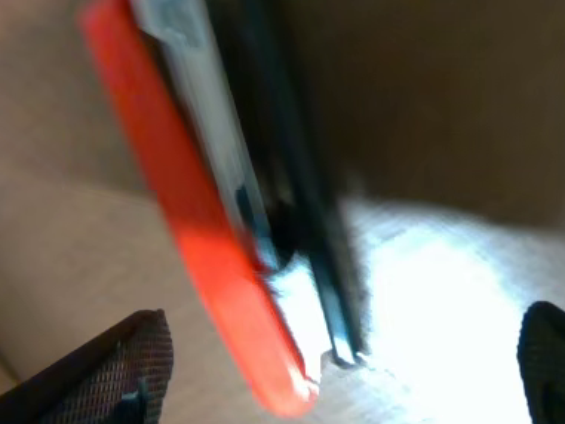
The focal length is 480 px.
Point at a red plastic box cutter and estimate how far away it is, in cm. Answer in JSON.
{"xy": [236, 181], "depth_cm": 10.7}
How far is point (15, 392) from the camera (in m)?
0.062
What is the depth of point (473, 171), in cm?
11.7
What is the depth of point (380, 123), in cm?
11.7
